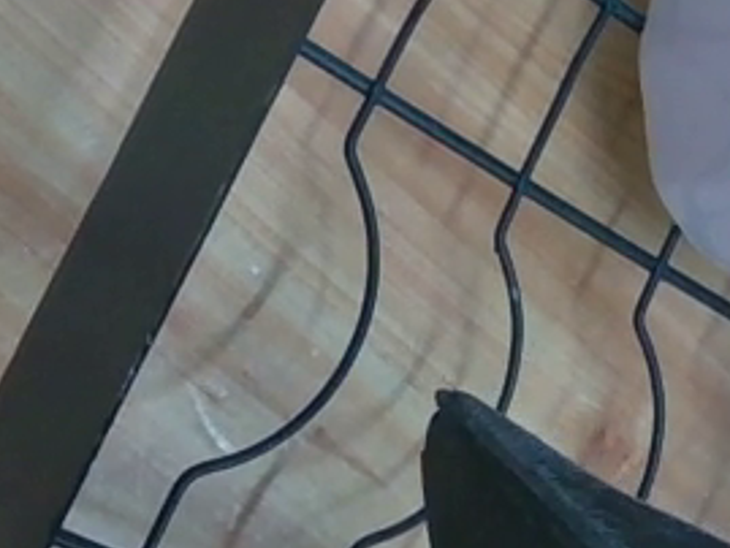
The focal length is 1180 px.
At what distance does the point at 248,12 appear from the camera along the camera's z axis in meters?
0.180

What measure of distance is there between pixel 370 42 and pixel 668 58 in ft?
0.176

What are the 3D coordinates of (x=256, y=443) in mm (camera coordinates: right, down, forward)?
(-21, 32, 223)

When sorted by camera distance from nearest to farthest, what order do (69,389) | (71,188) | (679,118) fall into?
1. (69,389)
2. (71,188)
3. (679,118)

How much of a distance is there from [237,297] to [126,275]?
0.052 metres

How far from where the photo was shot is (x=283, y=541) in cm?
22.8

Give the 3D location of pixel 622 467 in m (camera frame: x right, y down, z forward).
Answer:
(0.054, 0.042, 0.266)

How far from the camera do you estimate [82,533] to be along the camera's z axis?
0.208 meters

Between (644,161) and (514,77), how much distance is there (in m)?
0.038

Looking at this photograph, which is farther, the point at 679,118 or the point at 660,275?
the point at 660,275

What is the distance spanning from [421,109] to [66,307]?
86 mm

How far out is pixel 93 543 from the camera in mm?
208

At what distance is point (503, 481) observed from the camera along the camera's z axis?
0.122 metres

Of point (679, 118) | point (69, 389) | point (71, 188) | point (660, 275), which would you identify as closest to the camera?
point (69, 389)

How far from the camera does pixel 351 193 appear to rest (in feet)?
0.752

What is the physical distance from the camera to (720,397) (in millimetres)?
278

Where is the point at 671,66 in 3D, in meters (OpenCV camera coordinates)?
(0.054, -0.037, 0.223)

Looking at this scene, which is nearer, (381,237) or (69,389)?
(69,389)

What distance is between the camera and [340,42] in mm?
226

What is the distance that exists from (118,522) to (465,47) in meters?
0.115

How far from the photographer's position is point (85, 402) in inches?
6.18

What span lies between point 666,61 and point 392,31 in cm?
5.0
